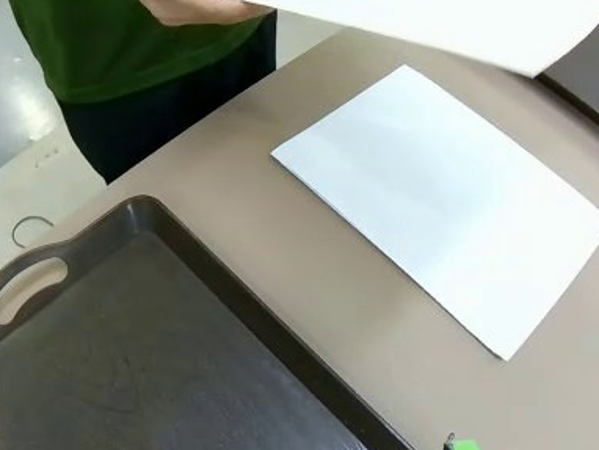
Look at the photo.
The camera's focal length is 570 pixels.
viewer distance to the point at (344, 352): 0.46 m.
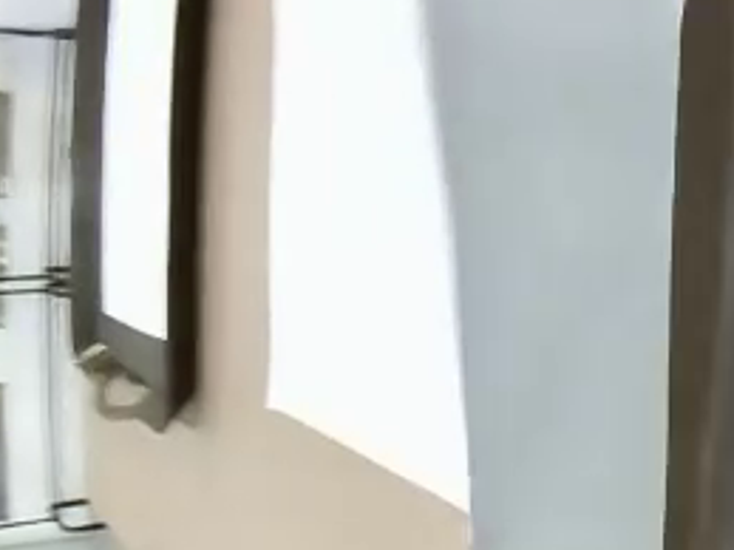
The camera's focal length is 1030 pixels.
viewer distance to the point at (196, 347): 0.71 m.
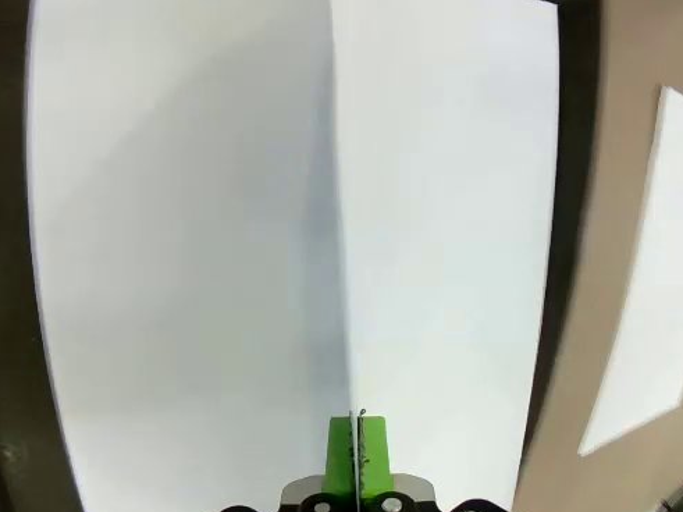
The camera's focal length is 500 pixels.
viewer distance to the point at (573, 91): 0.22 m.
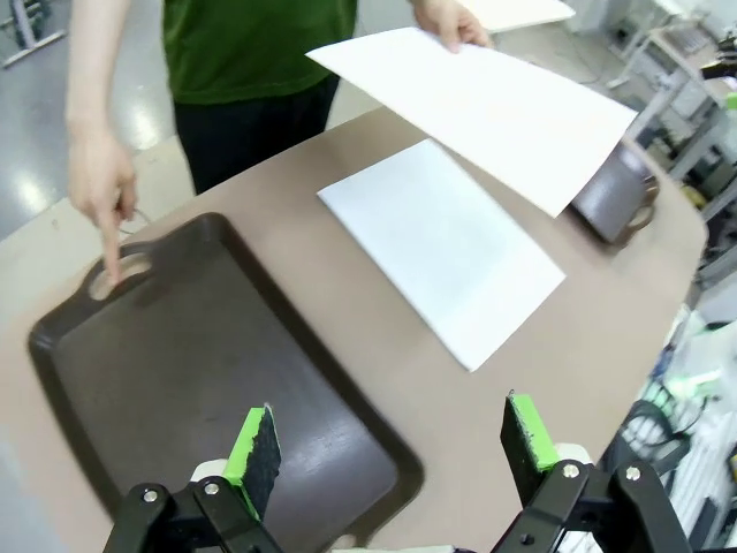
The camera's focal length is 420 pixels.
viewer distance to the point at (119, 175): 0.36 m.
